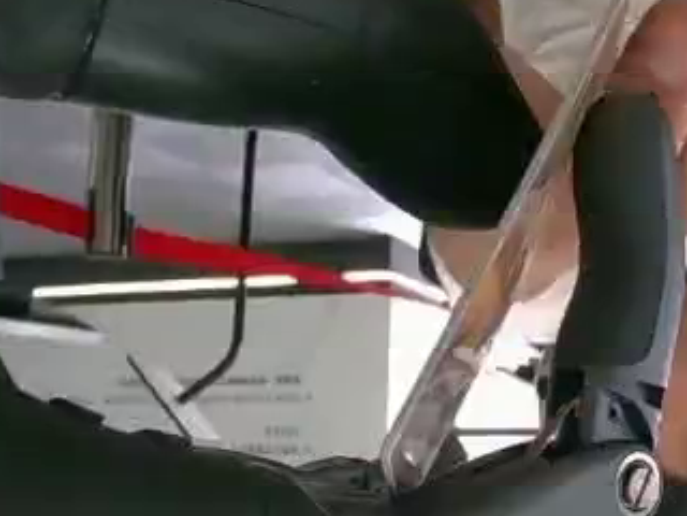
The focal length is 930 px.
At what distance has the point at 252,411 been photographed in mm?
5831

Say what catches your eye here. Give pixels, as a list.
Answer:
- card [531,205]

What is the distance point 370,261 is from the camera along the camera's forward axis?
5.708 m

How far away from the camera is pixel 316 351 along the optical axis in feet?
18.708

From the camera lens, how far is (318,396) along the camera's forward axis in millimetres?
5643
